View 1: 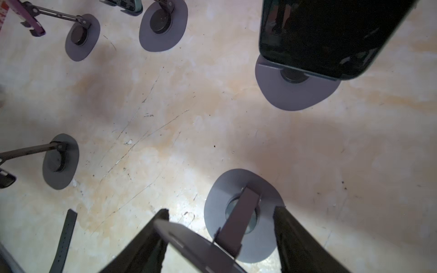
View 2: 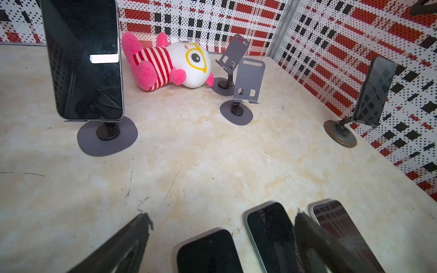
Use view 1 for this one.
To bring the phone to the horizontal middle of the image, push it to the left.
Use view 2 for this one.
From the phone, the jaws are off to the right as seen in the photo.
